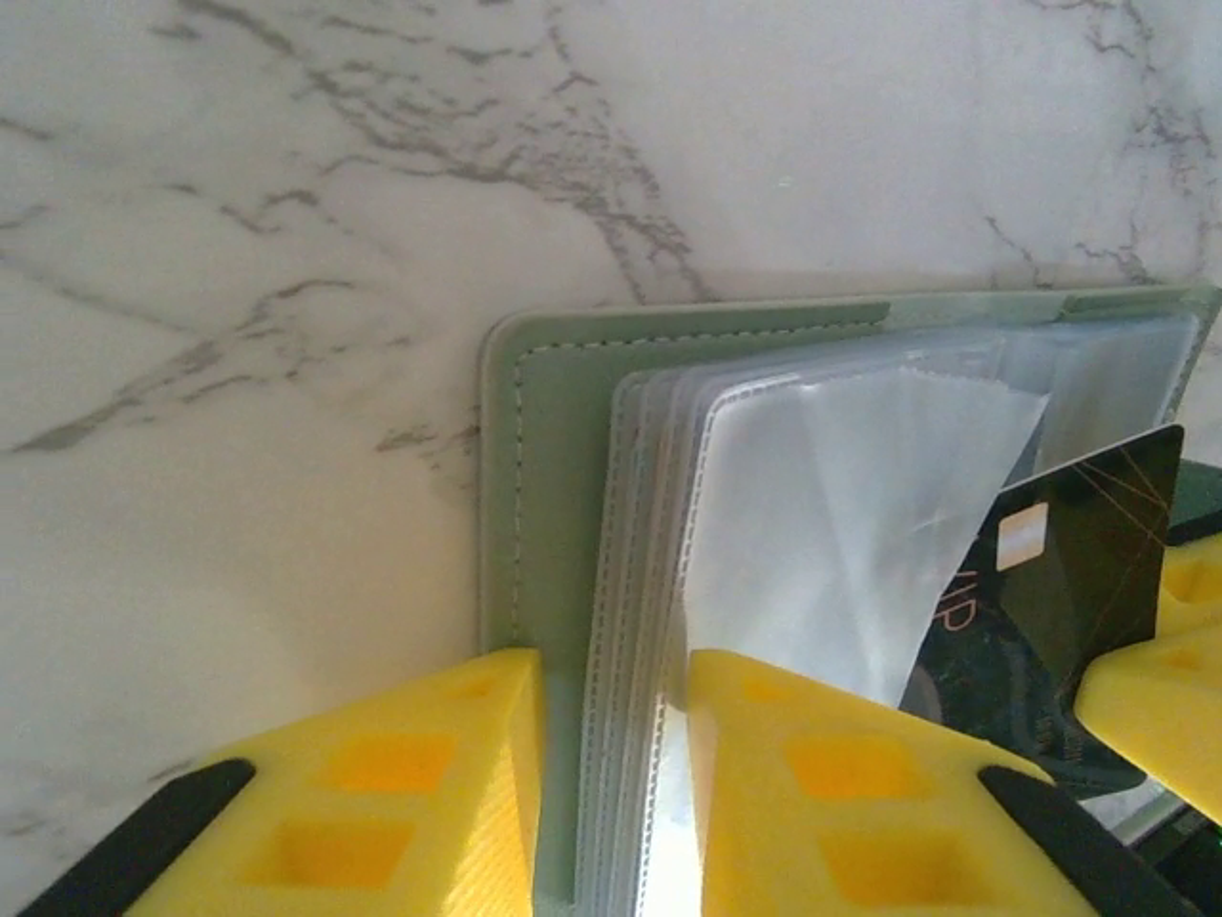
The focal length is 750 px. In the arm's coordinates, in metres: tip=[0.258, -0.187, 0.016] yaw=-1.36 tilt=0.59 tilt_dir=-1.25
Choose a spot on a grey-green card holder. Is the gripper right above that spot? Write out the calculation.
Grey-green card holder: pixel (547, 411)
Where the gripper would land: (615, 688)
Error right in the picture ≈ -0.004 m
Error up in the picture ≈ 0.037 m
Picture right, in the arm's axes = (cos(yaw), sin(yaw)) = (cos(-1.36), sin(-1.36)) = (0.209, -0.978)
Picture up, in the arm's axes = (-sin(yaw), cos(yaw)) = (0.978, 0.209)
Move = error right × picture right + error up × picture up = -0.004 × (0.209, -0.978) + 0.037 × (0.978, 0.209) = (0.035, 0.012) m
New position = tip + move = (0.258, -0.187) + (0.035, 0.012) = (0.293, -0.175) m
Length of the move = √(0.035² + 0.012²) = 0.037 m
Lined up (within 0.02 m)? 0.037 ≥ 0.02, so no
